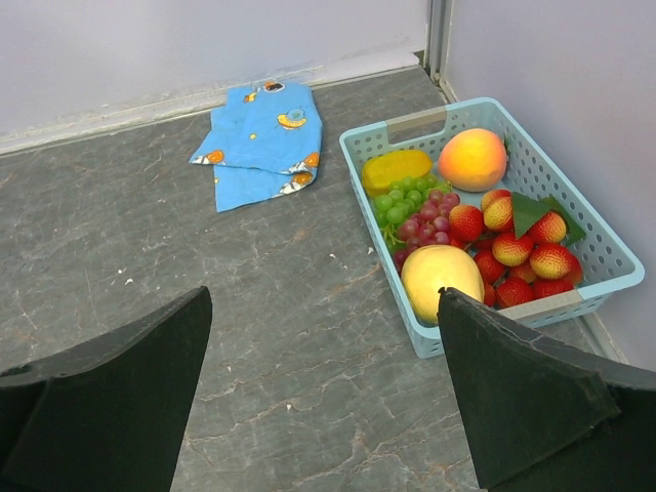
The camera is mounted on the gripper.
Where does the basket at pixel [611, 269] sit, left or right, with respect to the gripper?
Measured against the claw, the basket at pixel [611, 269] lies right.
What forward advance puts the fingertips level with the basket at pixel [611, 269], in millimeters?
To be level with the basket at pixel [611, 269], the gripper must still advance 134 mm.
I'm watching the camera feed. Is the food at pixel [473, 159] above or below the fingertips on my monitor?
The food at pixel [473, 159] appears above the fingertips in the photo.
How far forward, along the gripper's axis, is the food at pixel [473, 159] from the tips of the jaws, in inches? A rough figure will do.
For the fingertips to be even with the food at pixel [473, 159], the arm must advance 12 in.
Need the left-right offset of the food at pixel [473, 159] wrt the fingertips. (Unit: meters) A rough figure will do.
The horizontal offset in the image from the tool tip to the food at pixel [473, 159] is 0.18 m to the right.
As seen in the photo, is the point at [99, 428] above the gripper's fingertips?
No.
